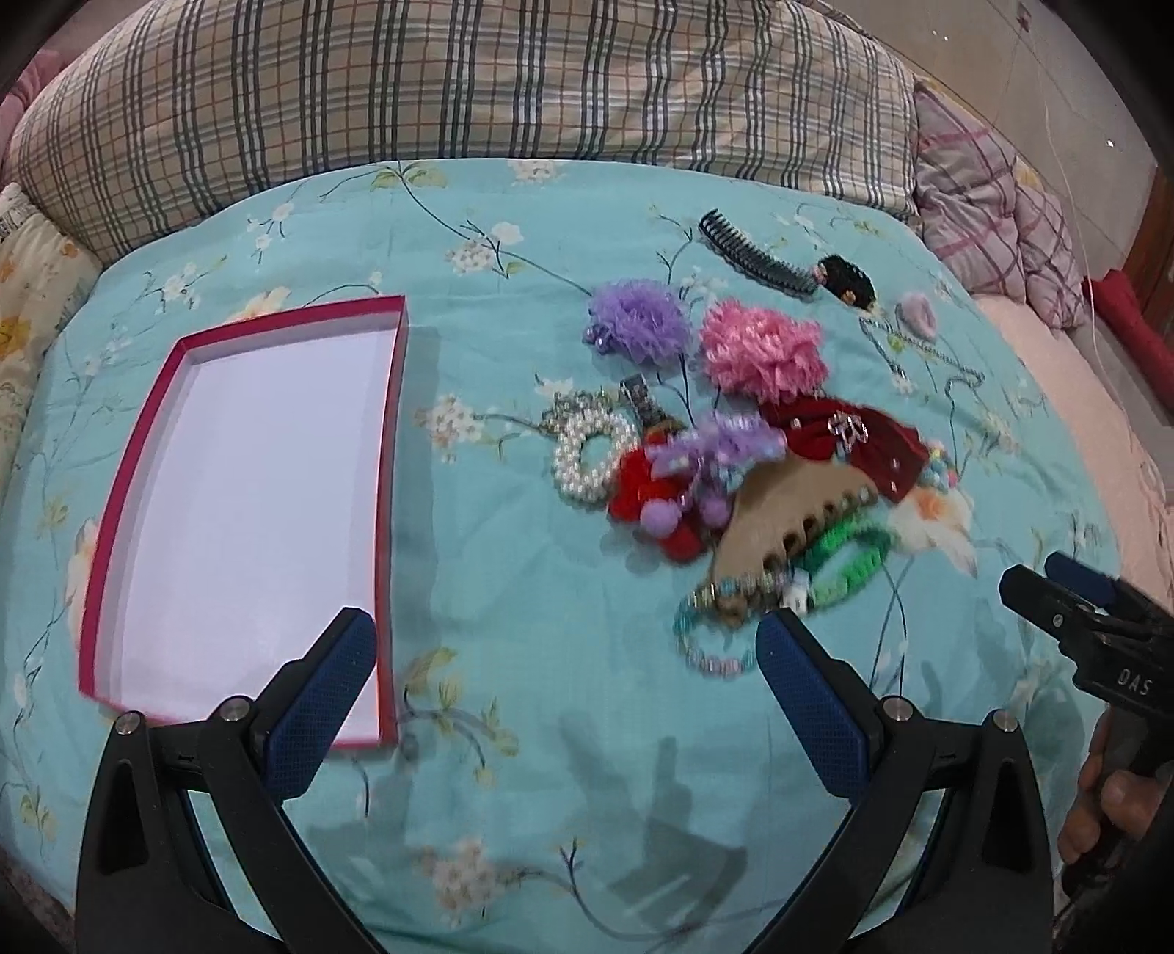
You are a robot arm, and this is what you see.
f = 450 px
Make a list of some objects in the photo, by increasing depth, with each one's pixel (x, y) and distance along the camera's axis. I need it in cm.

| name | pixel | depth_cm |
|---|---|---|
| brown hair claw clip | [780, 508] | 20.3 |
| green hair tie | [876, 541] | 20.7 |
| red pompom hair tie | [635, 487] | 22.4 |
| red pompom hair tie | [892, 453] | 23.8 |
| pink flower scrunchie | [764, 354] | 24.9 |
| pearl bracelet | [577, 483] | 25.4 |
| purple flower scrunchie | [643, 321] | 29.1 |

